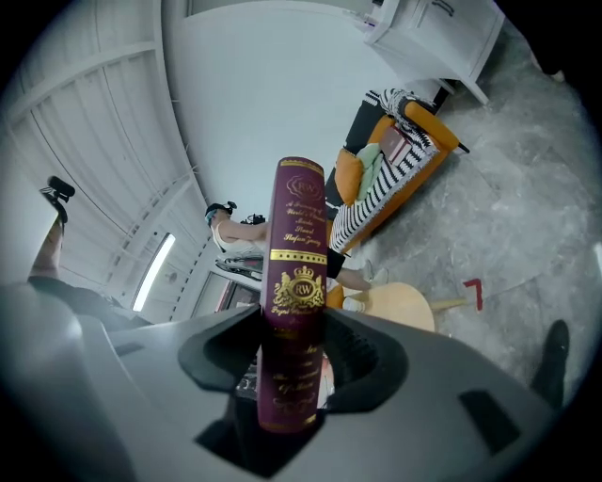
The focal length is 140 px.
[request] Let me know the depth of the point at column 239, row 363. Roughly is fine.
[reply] 6 cm
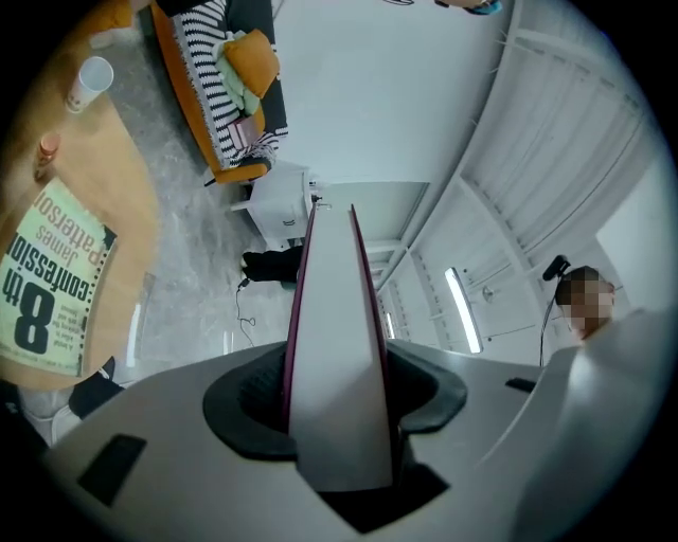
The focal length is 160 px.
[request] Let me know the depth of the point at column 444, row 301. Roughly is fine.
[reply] 257 cm
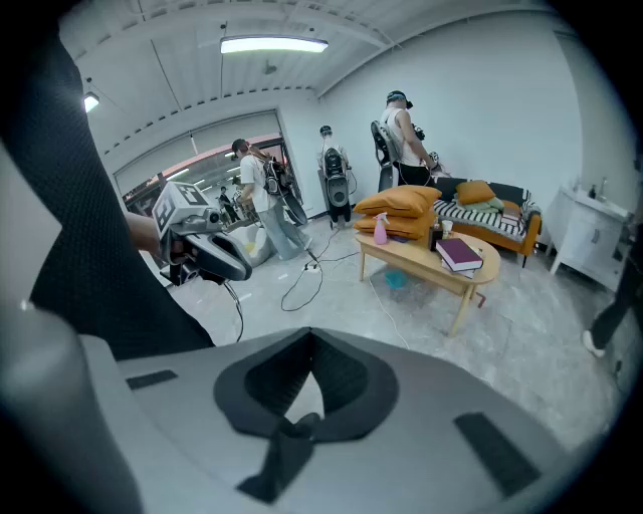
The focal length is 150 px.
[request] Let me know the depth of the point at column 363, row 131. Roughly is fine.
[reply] 229 cm
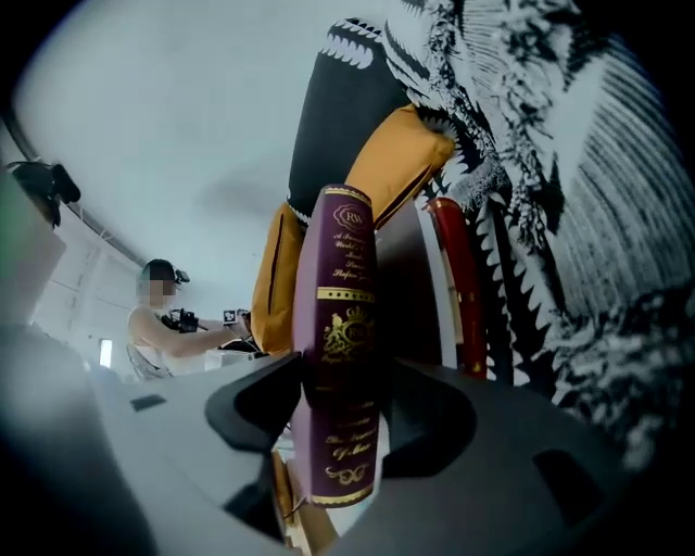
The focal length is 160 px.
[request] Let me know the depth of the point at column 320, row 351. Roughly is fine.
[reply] 8 cm
